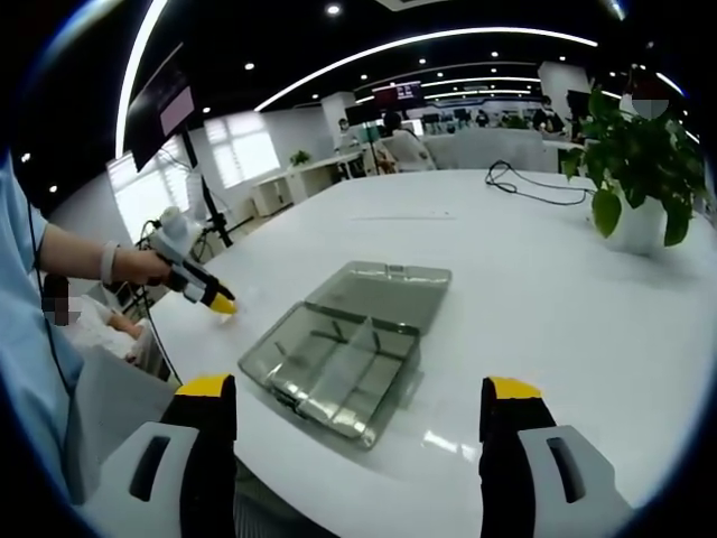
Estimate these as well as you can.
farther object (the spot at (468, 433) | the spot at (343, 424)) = The spot at (343, 424).
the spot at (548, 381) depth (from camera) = 154 millimeters.
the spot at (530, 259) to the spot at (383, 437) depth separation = 141 millimeters.
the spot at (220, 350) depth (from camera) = 315 millimeters.
